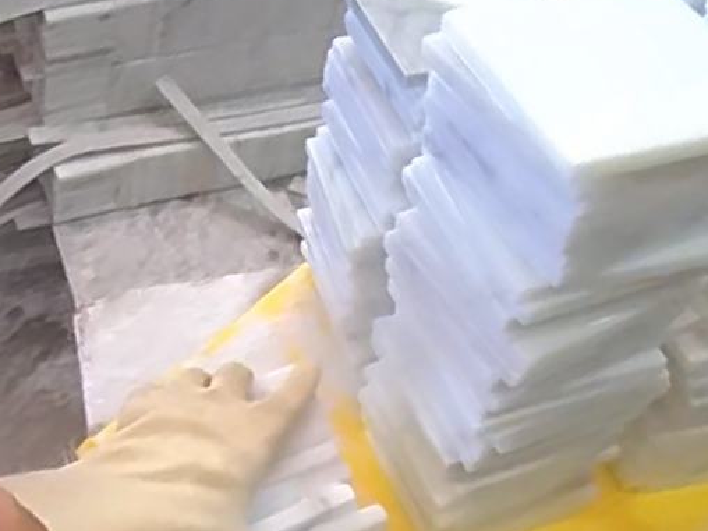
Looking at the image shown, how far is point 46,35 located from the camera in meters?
1.37

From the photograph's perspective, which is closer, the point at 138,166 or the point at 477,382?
the point at 477,382

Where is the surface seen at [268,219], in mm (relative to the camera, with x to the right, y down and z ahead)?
(-145, -78, 1570)

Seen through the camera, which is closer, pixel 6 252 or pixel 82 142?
pixel 82 142

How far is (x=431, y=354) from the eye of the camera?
48.0 centimetres

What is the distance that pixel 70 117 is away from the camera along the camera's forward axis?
146.3 cm

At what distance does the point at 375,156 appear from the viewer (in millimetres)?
533

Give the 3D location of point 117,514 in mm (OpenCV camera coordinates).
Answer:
(-100, 105, 395)

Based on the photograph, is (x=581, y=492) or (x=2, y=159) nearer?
(x=581, y=492)

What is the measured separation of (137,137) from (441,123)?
1156 mm

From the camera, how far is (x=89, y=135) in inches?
57.69

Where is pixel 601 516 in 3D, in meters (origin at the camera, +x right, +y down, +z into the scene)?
(0.154, 0.157, 0.602)

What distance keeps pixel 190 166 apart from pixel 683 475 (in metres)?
1.06

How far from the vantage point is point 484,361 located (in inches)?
16.33

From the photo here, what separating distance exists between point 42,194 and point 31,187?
0.02 m

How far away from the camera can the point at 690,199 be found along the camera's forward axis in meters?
0.37

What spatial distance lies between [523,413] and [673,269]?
0.10 metres

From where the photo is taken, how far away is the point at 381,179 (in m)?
0.53

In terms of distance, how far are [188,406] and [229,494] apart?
5.7cm

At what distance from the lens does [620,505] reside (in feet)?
2.00

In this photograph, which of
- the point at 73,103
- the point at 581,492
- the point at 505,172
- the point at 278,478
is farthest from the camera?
the point at 73,103

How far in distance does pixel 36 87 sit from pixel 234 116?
0.32m

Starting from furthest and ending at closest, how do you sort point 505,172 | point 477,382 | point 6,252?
point 6,252, point 477,382, point 505,172
